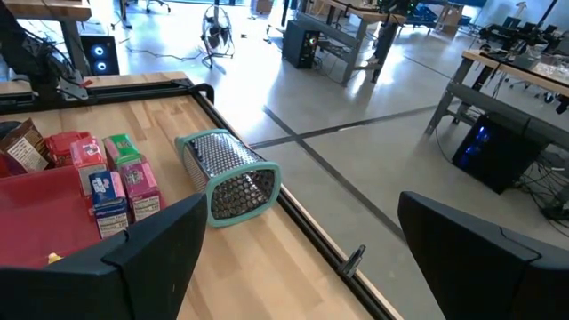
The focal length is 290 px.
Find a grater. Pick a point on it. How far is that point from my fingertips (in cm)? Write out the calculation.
Where the fingertips would meet: pixel (311, 207), depth ≈ 10.9 cm
Grater: pixel (222, 174), depth ≈ 47.8 cm
Forward = object depth − fingertip depth = 47.8 − 10.9 = 36.9 cm
Right of the fingertips ≈ -11.0 cm
Down from the fingertips ≈ 0.9 cm
Distance = √(forward² + right² + down²) = √(36.9² + (-11.0)² + 0.9²) = 38.5 cm
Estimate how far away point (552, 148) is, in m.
2.325
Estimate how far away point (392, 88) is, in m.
3.783
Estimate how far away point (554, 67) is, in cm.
236.3
